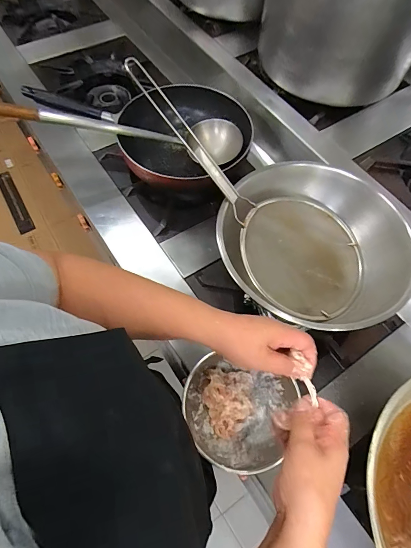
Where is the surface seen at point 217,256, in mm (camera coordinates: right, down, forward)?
(23, -35, 661)

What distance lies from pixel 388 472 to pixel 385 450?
0.089ft

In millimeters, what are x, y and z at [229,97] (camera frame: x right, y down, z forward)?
(55, -404, 764)

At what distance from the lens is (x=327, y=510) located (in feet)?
0.949

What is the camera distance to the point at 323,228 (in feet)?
2.118

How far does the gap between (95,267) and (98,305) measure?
0.160ft

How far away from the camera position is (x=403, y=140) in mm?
693

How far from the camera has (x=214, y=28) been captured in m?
0.824

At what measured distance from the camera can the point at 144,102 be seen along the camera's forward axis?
27.47 inches

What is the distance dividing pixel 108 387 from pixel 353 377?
474 millimetres

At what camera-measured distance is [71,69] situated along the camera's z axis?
924mm

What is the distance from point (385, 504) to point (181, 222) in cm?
56.7

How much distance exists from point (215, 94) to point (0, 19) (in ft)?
3.028

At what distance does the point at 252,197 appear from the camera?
0.614 meters

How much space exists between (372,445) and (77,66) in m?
1.123

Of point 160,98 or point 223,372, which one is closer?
point 223,372

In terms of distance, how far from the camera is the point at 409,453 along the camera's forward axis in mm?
453

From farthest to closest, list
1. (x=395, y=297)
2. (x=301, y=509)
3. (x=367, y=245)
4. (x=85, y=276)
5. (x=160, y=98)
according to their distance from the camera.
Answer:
(x=160, y=98) → (x=367, y=245) → (x=395, y=297) → (x=85, y=276) → (x=301, y=509)

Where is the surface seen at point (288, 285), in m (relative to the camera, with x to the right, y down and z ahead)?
(0.152, 0.021, 0.603)

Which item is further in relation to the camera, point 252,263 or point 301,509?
point 252,263

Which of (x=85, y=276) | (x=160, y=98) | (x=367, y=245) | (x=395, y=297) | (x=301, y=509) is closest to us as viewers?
(x=301, y=509)

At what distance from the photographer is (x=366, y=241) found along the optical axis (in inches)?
22.41
